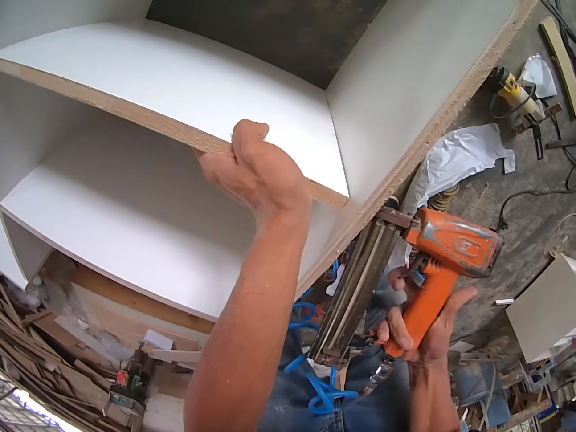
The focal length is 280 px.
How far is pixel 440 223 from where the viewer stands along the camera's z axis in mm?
253

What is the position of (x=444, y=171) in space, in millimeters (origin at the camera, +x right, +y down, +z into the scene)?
(426, -127, 662)

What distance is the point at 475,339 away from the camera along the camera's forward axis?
1.38m

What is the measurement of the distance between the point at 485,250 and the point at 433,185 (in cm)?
47.3

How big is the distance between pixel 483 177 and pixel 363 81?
0.58 meters

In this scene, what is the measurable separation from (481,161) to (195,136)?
0.76m

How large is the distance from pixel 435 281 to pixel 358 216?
5.15 inches

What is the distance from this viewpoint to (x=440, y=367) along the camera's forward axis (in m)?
0.29

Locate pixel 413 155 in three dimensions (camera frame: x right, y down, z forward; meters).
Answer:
(0.101, -0.050, 0.204)

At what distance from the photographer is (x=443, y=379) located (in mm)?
293

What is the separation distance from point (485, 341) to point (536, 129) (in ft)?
5.08

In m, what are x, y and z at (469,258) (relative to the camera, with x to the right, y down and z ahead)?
(0.197, 0.046, 0.251)

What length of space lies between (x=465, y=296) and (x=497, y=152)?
0.69 metres

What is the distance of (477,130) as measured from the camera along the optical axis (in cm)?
64.9

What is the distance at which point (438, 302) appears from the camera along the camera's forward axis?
0.28 m

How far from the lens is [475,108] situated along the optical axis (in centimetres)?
59.9

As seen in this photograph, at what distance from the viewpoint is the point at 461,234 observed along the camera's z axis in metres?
0.25

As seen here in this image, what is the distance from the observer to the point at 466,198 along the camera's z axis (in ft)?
2.64
